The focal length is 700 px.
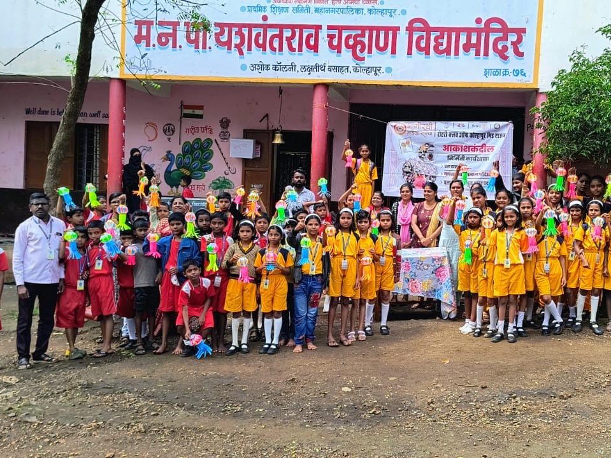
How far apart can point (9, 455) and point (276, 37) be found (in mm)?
7389

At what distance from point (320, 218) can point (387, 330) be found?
1.39 m

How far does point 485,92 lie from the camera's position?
1143 centimetres

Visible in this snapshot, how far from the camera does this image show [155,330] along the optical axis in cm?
719

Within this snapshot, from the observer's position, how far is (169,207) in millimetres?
9657

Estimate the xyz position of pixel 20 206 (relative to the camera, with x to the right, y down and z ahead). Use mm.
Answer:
(-5152, -406, 13359)

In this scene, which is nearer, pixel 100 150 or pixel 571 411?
pixel 571 411

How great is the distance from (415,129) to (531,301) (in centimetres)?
381

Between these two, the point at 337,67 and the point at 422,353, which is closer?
the point at 422,353

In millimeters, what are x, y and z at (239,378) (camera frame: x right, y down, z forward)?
(-538, 1247, 5912)

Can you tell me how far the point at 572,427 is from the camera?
4.58m

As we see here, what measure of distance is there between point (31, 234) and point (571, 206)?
5264 mm

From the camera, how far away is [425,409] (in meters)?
5.04

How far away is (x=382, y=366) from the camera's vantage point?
6169 mm

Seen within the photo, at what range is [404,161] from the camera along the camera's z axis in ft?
34.1

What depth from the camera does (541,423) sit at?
15.3ft

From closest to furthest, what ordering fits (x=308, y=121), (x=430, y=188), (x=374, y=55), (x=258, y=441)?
(x=258, y=441) → (x=430, y=188) → (x=374, y=55) → (x=308, y=121)

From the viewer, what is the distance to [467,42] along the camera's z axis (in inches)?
388

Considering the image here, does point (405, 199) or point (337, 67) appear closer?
point (405, 199)

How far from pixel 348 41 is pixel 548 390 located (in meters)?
6.41

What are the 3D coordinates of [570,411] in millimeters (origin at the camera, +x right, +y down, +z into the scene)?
(1913, 1325, 4882)

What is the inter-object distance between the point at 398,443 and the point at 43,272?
3.74 metres

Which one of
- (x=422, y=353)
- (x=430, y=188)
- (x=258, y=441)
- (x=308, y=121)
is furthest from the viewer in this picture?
(x=308, y=121)
